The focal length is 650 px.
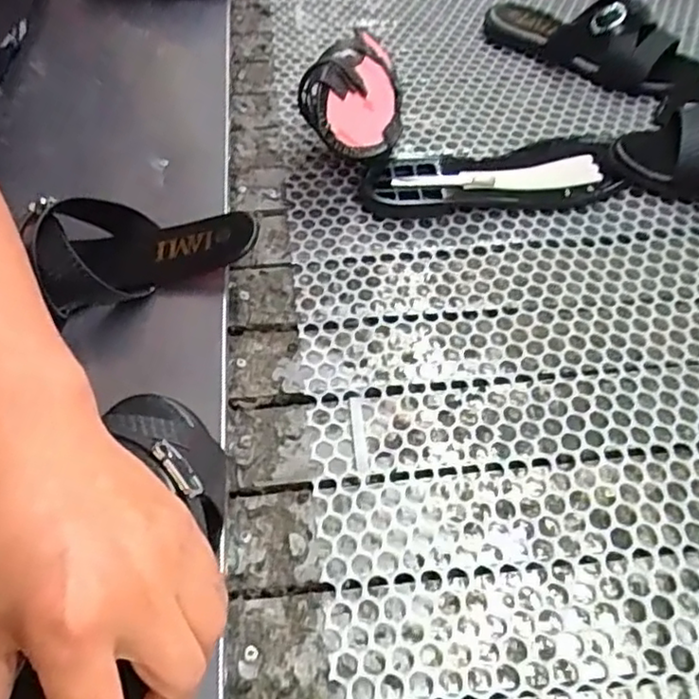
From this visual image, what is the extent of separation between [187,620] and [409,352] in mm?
273

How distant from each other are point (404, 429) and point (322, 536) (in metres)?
0.089

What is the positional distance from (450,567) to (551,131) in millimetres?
450

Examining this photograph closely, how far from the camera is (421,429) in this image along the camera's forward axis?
1.413ft

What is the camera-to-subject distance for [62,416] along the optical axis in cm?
25.5

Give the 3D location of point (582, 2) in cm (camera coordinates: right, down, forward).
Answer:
(28.5, -42.5, 79.4)

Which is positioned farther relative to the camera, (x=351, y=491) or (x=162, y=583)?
(x=351, y=491)

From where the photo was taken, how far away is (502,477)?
1.354 feet

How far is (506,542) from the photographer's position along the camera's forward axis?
0.386 meters

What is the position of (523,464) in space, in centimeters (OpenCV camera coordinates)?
(11.2, 7.4, 41.7)

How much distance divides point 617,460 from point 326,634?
0.209 meters

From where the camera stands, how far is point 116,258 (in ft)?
1.762

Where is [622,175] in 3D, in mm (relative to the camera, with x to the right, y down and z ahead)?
(239, -152, 568)

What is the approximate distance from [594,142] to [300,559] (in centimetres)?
47.0

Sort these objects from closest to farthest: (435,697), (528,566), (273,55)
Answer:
(435,697)
(528,566)
(273,55)

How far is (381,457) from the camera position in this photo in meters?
0.419

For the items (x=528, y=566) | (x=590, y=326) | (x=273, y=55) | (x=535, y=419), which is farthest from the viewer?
(x=273, y=55)

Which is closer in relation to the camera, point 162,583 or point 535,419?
point 162,583

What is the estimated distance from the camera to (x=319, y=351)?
1.570ft

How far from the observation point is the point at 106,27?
2.731 ft

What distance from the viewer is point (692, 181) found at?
0.542 meters

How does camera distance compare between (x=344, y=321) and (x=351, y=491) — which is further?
(x=344, y=321)

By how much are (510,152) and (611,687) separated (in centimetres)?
45.8
